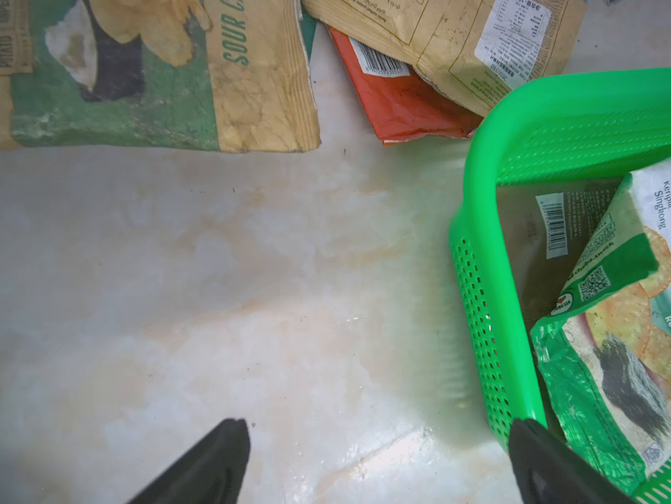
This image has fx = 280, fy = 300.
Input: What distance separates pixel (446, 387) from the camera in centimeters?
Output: approx. 20.7 cm
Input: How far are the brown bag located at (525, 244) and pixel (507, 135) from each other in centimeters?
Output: approx. 12.8 cm
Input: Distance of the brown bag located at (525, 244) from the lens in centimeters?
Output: approx. 22.5 cm
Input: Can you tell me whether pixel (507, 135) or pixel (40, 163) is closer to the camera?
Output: pixel (507, 135)
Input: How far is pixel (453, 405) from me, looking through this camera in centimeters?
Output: approx. 20.5 cm
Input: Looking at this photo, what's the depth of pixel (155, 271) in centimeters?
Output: approx. 19.4 cm
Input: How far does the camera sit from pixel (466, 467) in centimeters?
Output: approx. 20.0 cm
